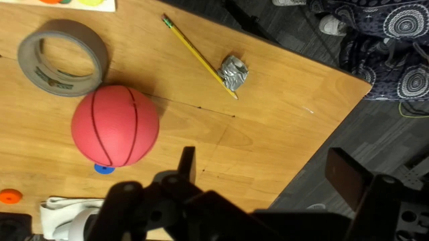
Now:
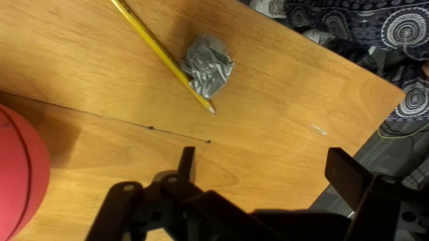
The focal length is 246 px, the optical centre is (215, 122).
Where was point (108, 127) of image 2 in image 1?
[176, 107]
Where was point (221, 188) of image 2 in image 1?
[240, 147]
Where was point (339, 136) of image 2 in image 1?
[324, 114]
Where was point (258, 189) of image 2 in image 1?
[267, 149]
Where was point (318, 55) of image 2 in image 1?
[303, 63]
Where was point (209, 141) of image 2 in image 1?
[233, 116]
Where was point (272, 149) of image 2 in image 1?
[275, 122]
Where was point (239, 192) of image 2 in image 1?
[253, 150]
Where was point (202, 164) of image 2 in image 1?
[229, 130]
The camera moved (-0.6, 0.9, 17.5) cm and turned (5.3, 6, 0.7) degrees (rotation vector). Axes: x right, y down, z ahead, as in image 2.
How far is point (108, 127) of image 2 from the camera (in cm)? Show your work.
Match in image 1: (176, 107)
Lens distortion: small
Corrected for the turn = (176, 107) rotated by (-5.3, -6, -0.7) degrees = (149, 130)
Disparity in x = 149 - 108 = 41 px
Pixels from centre = 149 - 215 = -66 px
Depth = (focal length * move right - pixels from centre * move ahead) / disparity = (246 * (-0.6) - (-66) * 17.5) / 41 = (-147.6 - (-1155)) / 41 = 1007.4 / 41 = 24.6 cm
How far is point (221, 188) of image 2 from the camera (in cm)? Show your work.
Match in image 1: (240, 147)
Lens distortion: small
Corrected for the turn = (240, 147) rotated by (-5.3, -6, -0.7) degrees = (215, 170)
Disparity in y = 170 - 188 = -18 px
Pixels from centre = 170 - 122 = 48 px
Depth = (focal length * move down - pixels from centre * move ahead) / disparity = (246 * 0.9 - 48 * 17.5) / (-18) = (221.4 - 840) / (-18) = -618.6 / (-18) = 34.4 cm
